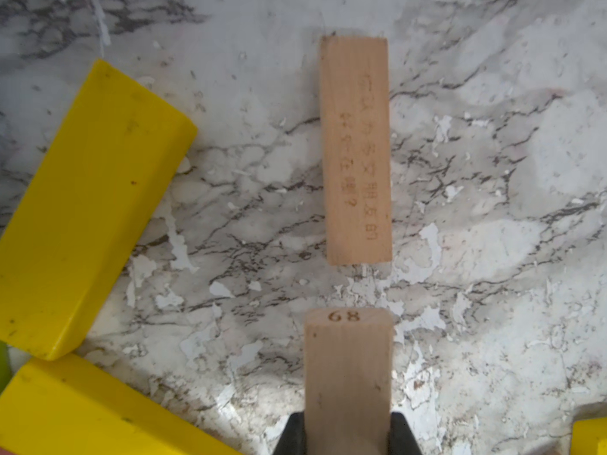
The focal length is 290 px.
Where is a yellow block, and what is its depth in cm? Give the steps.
Position in the image: (99, 183)
Endpoints: (10, 344), (149, 91)
Apparent size = sqrt((149 - 10)^2 + (344 - 91)^2) = 289 px
True size: about 9.1 cm
Distance from the camera = focal length * true size / apparent size = 290 * 9.1 / 289 = 9.1 cm
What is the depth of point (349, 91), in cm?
10.2
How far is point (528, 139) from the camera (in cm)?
12.9
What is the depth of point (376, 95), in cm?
10.3
